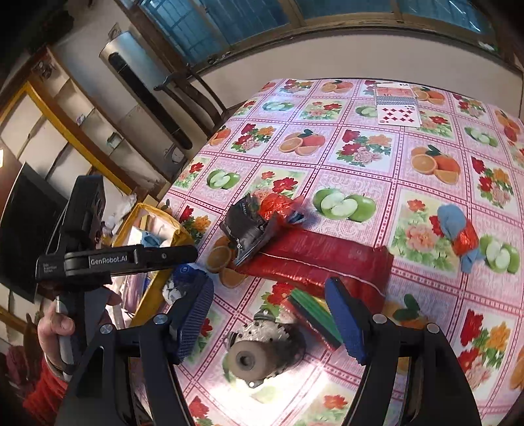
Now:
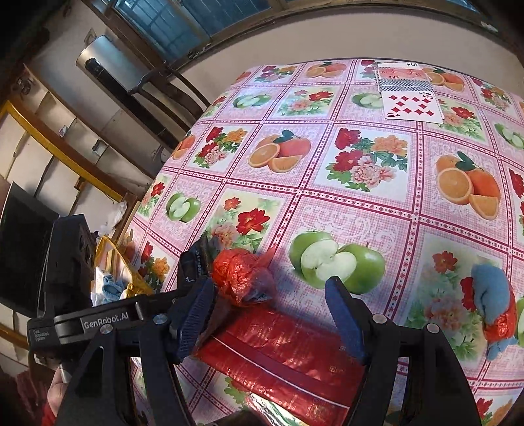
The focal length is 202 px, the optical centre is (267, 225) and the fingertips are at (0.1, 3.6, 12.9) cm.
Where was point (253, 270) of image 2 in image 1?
[292, 204]
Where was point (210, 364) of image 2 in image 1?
[256, 274]
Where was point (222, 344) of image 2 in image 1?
[268, 255]
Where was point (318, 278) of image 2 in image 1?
[333, 214]
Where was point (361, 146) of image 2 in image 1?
[360, 141]
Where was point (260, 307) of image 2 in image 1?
[296, 227]
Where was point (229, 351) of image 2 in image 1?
[274, 258]
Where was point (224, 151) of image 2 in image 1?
[258, 141]
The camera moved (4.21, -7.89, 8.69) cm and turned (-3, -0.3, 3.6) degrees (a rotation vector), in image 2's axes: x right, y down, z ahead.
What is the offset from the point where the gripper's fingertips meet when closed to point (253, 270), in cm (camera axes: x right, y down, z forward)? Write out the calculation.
Same point in image 1: (292, 204)
Lens distortion: small
Without the rotation = (292, 204) rotated by (3, 0.3, -3.6) degrees = (292, 192)
Disparity in y = 192 - 270 = -78 px
Pixels from centre = 192 - 225 = -33 px
Depth = (focal length · move down - pixels from centre · move ahead) / disparity = (202 · (-7.89) - (-33) · 8.69) / (-78) = (-1593.78 - (-286.77)) / (-78) = -1307.01 / (-78) = 16.8 cm
Right of the camera = (x - centre x) · depth / focal length = (253 - 267) · 16.8 / 202 = -1.2 cm
Down from the camera = (y - centre y) · depth / focal length = (270 - 225) · 16.8 / 202 = 3.7 cm
From the fingertips = (right, down, depth) - fingertips = (-1.2, 3.7, 16.8) - (0.1, 3.6, 12.9) = (-1.3, 0.1, 3.9) cm
Would closing now pinch that exact spot? no
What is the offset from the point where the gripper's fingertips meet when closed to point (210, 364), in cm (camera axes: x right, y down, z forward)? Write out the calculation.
Same point in image 1: (256, 274)
Lens distortion: too large to triangulate
Estimated depth ≈ 14.2 cm
Right of the camera ≈ -5.0 cm
Down from the camera ≈ 12.3 cm
From the fingertips = (right, down, depth) - fingertips = (-5.0, 12.3, 14.2) - (0.1, 3.6, 12.9) = (-5.1, 8.7, 1.3) cm
Would closing now pinch that exact spot? no
